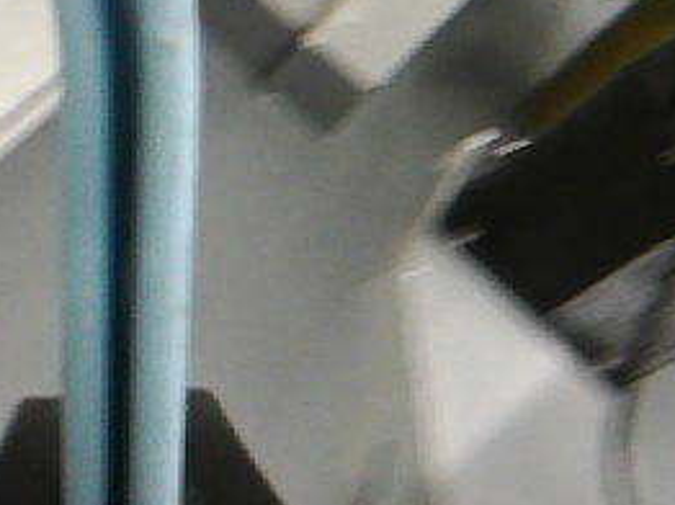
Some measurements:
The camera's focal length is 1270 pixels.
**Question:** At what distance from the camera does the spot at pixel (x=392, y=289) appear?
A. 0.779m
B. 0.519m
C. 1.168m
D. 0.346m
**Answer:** B

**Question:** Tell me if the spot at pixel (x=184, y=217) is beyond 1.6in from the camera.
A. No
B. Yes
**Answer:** B

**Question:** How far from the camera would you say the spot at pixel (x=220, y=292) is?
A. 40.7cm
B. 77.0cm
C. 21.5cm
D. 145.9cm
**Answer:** D

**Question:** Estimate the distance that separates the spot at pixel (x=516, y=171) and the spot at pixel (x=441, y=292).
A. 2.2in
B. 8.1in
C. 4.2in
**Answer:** A

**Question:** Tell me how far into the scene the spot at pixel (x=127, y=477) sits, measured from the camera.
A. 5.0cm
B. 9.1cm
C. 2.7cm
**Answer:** B

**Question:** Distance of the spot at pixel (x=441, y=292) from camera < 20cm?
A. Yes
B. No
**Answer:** B

